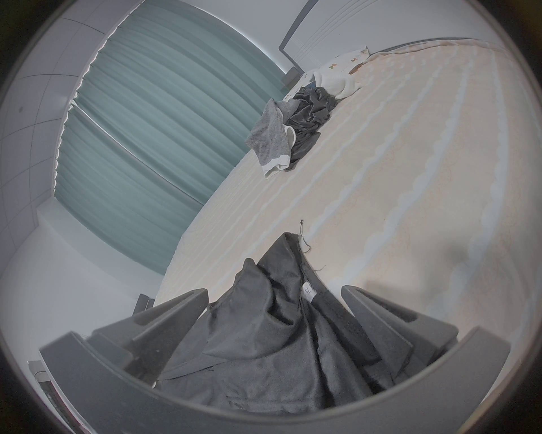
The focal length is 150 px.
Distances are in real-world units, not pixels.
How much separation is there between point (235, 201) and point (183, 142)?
1.28m

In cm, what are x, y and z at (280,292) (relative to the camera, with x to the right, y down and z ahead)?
(1.1, 8.3, 15.0)

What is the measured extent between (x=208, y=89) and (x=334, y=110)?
4.631 feet

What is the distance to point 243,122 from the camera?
1323mm

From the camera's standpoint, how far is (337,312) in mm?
105

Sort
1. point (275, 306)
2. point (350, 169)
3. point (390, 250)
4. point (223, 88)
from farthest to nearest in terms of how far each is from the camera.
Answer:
1. point (223, 88)
2. point (350, 169)
3. point (275, 306)
4. point (390, 250)

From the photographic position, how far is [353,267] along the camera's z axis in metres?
0.12

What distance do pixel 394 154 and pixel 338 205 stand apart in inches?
3.93

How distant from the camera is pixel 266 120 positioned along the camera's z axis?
14.98 inches

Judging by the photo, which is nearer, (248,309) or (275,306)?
(275,306)

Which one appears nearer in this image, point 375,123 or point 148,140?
point 375,123

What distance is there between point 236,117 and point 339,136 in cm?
140.6

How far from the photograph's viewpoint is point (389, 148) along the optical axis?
5.96 inches

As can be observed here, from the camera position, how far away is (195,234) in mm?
828

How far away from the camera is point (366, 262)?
113mm

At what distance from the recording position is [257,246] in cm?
25.8

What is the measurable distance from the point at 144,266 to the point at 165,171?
67.13 inches

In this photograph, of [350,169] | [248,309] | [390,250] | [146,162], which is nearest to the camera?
[390,250]

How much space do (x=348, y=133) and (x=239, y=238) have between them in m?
0.32

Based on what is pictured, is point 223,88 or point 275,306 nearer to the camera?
point 275,306

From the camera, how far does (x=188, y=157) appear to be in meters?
1.37

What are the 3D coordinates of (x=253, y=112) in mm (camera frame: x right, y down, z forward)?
(-176, -1059, 1291)

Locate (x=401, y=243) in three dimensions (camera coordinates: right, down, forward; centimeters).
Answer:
(11.0, 2.2, 9.6)
